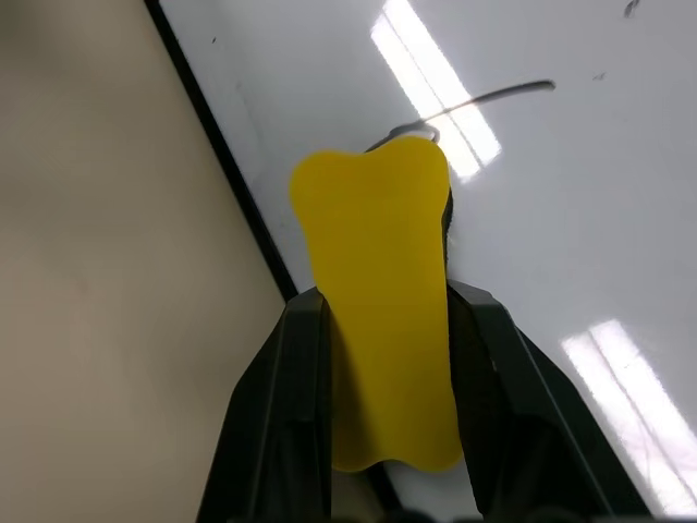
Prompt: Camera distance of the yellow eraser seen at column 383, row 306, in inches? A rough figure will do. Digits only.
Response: 3

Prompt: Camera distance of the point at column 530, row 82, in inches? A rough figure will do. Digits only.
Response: 5

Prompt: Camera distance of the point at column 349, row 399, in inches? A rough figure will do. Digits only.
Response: 3

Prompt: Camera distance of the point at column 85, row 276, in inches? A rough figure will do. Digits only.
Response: 4

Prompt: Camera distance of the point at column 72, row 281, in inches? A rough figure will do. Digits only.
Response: 4

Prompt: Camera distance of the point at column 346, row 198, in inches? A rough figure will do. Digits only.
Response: 3

